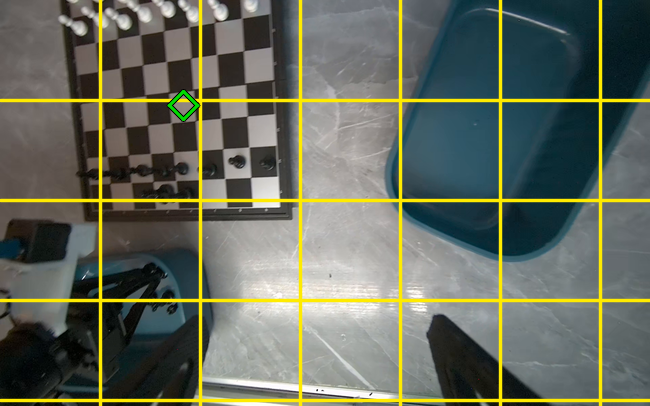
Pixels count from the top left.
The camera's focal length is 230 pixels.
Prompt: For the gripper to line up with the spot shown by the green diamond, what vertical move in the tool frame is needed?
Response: 5.3cm up

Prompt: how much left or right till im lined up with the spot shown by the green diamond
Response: 17.0cm left

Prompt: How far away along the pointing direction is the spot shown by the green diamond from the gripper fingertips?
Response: 25.4cm

